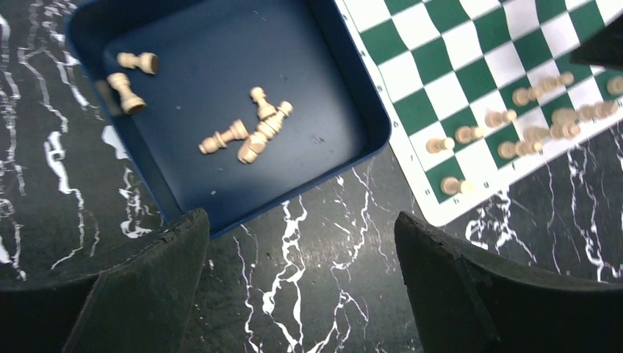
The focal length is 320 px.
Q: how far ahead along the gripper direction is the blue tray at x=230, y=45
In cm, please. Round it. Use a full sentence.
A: The along-axis distance from the fingertips to the blue tray works out to 19 centimeters.
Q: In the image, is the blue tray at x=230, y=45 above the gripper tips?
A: Yes.
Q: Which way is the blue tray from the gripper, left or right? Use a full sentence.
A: The lateral correction needed for the blue tray is to the left.
